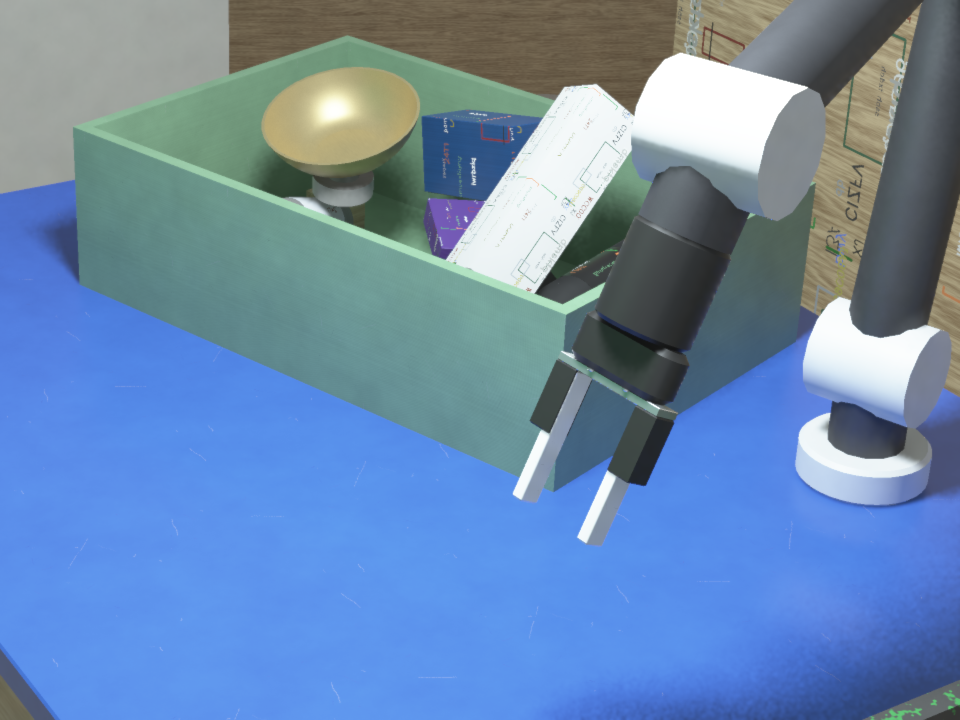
[INFO] larger camera distance point (x=140, y=95) or the box at pixel (x=471, y=150): point (x=140, y=95)
[INFO] larger camera distance point (x=865, y=500) or the bowl at pixel (x=341, y=121): bowl at pixel (x=341, y=121)
[INFO] point (x=283, y=187) depth from viewpoint (m): 2.34
[INFO] point (x=376, y=187) depth (m): 2.40
[INFO] point (x=244, y=21) depth (m): 5.16
